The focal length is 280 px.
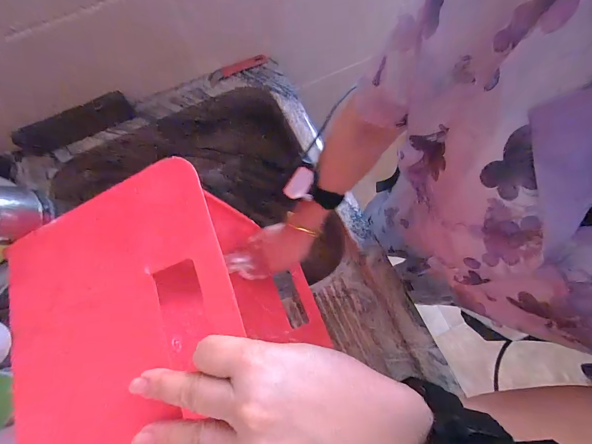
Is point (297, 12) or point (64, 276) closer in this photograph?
point (64, 276)

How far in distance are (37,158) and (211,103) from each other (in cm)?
35.5

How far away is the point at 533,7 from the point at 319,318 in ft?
1.519

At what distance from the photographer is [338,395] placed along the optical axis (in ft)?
0.498

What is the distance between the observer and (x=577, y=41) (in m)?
0.148

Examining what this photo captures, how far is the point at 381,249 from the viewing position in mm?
499

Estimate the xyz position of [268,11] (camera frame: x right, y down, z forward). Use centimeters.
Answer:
(-5.4, -41.9, 56.5)

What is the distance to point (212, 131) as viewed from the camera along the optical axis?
655mm

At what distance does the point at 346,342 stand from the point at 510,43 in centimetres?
45.1

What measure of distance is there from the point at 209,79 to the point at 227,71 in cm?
4.1

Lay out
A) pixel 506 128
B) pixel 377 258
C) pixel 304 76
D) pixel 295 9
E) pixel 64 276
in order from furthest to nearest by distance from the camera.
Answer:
pixel 304 76 > pixel 295 9 > pixel 377 258 > pixel 64 276 > pixel 506 128

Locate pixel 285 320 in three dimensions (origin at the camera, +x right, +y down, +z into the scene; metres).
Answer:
(-0.018, 0.178, 0.511)

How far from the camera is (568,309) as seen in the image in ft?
0.663

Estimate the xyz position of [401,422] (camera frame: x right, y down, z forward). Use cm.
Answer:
(5.5, 10.4, 14.7)

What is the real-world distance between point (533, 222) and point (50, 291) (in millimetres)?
360

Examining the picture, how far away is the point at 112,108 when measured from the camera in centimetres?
55.0

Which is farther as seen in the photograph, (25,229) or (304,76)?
(304,76)

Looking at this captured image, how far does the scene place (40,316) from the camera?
0.714 feet

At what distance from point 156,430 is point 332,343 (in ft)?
1.197

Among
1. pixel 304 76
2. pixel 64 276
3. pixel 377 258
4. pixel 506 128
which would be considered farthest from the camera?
pixel 304 76

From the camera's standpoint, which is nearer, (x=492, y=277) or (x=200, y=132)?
(x=492, y=277)

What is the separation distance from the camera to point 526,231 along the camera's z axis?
0.202m

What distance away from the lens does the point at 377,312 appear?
0.492m
